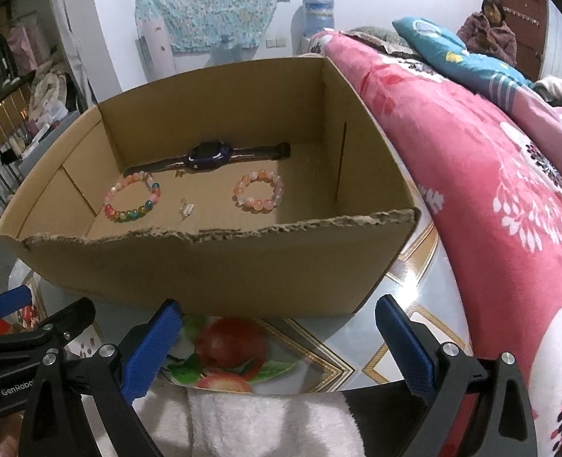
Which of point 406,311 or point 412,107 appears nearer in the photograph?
point 406,311

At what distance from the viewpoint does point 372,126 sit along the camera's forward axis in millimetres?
110

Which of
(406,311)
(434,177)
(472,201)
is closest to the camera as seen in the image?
(406,311)

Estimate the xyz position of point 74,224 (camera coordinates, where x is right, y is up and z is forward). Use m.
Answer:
(-0.244, 0.007, 0.207)

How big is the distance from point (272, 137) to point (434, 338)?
27.3 centimetres

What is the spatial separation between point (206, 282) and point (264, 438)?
128 mm

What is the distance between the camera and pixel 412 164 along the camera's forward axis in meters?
0.306

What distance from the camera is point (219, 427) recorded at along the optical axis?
129 mm

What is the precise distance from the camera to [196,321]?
169 mm

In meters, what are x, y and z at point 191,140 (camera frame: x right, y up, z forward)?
(-0.116, 0.115, 0.285)

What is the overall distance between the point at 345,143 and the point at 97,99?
2.165 metres

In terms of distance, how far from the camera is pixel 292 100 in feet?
0.809

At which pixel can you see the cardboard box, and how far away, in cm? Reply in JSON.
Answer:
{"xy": [217, 272], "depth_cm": 10.2}

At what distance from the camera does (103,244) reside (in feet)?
0.271

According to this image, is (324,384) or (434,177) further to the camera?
(434,177)

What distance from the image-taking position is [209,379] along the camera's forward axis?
14.5 centimetres

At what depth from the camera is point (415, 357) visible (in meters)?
0.067

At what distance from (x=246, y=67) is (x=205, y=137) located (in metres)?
0.106

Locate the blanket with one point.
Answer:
(494, 171)
